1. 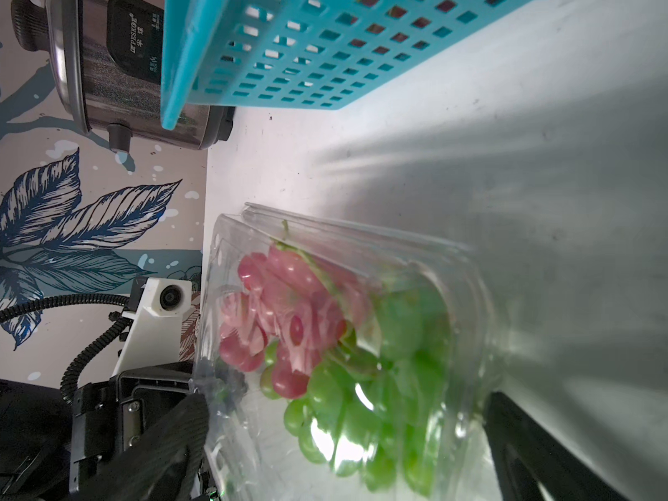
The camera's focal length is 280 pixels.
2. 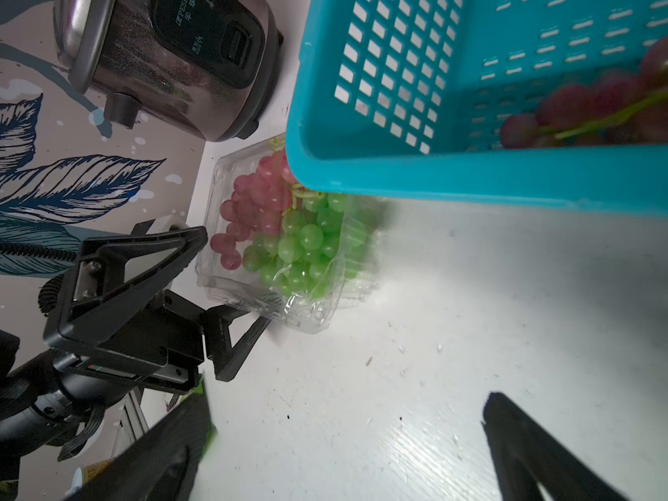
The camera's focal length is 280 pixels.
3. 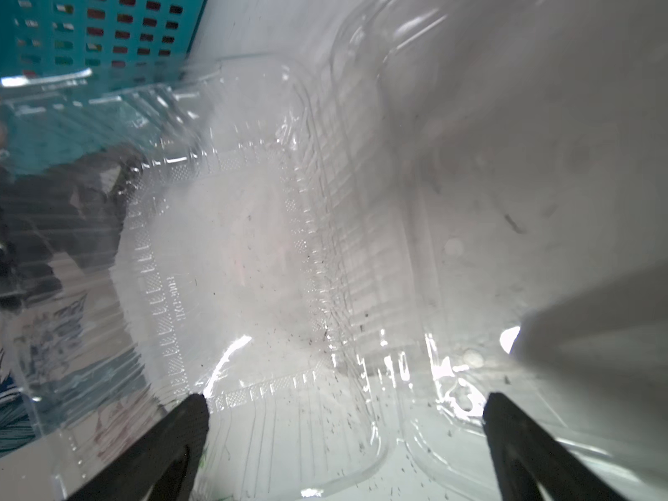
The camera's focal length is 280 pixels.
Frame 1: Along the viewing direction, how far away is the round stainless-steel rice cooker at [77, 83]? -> 12.3 in
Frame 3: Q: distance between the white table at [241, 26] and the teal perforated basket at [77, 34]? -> 3.8 in
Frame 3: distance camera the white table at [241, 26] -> 6.8 in
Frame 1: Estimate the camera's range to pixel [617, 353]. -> 3.2 in
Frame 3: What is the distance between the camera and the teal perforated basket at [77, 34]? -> 6.8 in
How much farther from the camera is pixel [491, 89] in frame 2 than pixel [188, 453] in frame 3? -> 3.5 in
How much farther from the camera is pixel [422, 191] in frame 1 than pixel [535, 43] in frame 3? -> 2.2 in
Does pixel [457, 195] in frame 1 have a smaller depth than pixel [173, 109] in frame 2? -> yep
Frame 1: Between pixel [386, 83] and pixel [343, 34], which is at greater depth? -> pixel [386, 83]
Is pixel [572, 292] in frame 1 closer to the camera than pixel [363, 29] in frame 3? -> yep
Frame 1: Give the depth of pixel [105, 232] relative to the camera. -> 22.0 in
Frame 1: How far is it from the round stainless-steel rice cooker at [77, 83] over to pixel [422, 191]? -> 15.4 in
